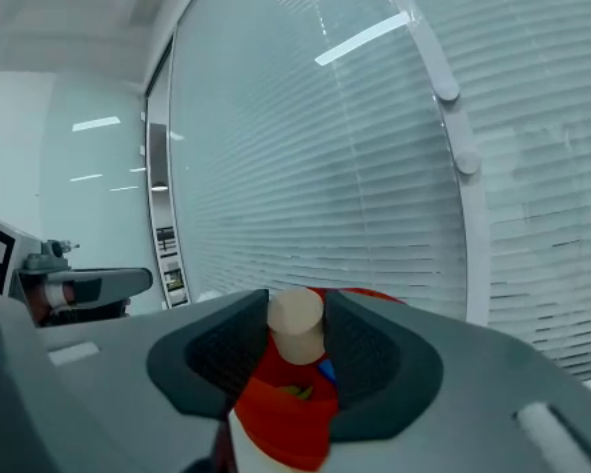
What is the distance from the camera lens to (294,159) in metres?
0.383

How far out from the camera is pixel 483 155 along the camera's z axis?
181mm

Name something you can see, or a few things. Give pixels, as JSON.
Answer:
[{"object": "pale wooden cylinder", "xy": [297, 316]}]

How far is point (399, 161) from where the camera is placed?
10.17 inches

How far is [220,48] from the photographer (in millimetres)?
477

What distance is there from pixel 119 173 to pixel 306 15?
72.07 inches

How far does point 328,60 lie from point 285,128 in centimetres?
16.2

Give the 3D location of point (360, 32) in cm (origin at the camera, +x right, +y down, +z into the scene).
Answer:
(11.3, -34.4, 22.5)

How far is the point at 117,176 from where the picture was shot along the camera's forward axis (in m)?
1.303

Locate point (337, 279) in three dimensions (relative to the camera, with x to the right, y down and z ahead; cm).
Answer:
(7.8, 8.2, 37.8)

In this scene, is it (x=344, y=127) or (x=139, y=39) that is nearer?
(x=344, y=127)

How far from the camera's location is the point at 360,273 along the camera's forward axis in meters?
0.347

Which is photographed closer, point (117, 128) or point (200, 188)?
point (200, 188)

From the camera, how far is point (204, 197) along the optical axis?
671 millimetres

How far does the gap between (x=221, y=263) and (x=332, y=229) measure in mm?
454

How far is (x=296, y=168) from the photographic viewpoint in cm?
38.6

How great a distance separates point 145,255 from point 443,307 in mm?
1973
